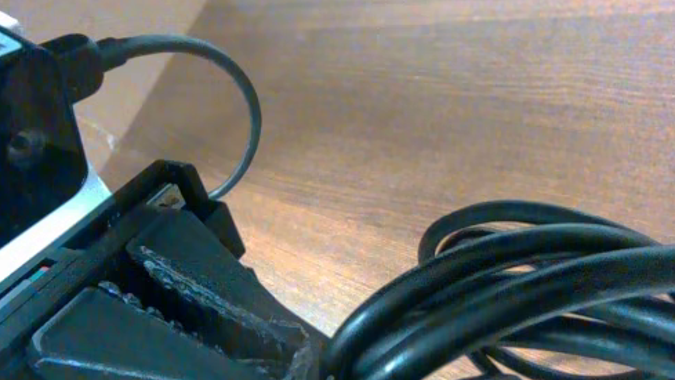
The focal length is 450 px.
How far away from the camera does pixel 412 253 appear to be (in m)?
0.440

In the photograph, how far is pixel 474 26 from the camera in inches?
20.79

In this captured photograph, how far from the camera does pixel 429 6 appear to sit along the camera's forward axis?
58.7 cm

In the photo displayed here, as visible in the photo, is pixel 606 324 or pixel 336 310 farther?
pixel 336 310

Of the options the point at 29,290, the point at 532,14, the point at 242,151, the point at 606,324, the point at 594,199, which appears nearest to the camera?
the point at 606,324

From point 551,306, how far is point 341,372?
0.041 m

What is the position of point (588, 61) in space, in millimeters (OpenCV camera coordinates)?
(244, -125, 423)

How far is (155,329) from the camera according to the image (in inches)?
4.29

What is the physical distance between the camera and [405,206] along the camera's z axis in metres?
0.469

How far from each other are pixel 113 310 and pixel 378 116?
46.5 centimetres

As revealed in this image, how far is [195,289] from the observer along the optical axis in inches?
4.72

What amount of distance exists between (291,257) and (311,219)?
0.051 m

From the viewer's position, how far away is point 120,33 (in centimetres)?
87.7

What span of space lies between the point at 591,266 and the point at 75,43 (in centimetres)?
12.0

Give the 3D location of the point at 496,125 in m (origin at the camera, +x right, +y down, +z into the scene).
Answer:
(0.162, -0.066, 0.451)

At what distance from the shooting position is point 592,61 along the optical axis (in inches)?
16.60

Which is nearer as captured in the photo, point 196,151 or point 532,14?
point 532,14
